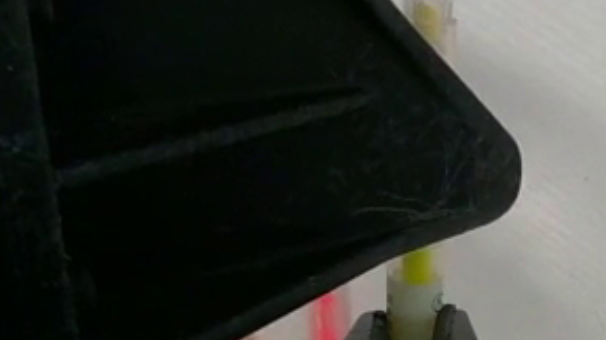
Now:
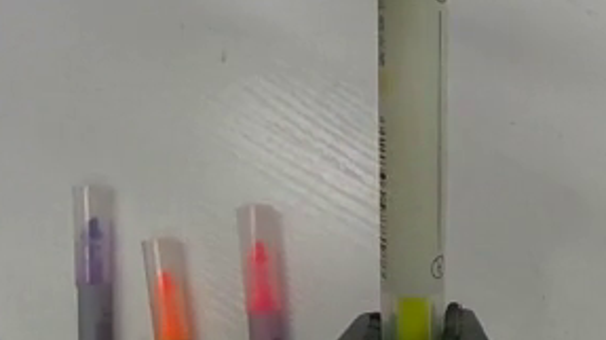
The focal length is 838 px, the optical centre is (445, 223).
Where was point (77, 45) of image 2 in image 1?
hidden
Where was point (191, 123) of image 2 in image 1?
hidden
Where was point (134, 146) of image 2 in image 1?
hidden
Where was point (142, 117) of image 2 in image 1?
hidden
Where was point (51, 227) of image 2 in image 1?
hidden
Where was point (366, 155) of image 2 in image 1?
hidden
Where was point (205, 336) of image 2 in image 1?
out of view
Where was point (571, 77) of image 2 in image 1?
out of view
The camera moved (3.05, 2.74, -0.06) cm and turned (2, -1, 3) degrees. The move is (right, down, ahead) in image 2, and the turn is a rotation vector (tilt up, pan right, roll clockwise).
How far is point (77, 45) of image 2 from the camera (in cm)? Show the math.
Match in image 1: hidden, so can't triangulate
Depth ≈ 32.6 cm
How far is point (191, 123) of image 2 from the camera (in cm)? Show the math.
Match in image 1: hidden, so can't triangulate
Depth ≈ 31.3 cm
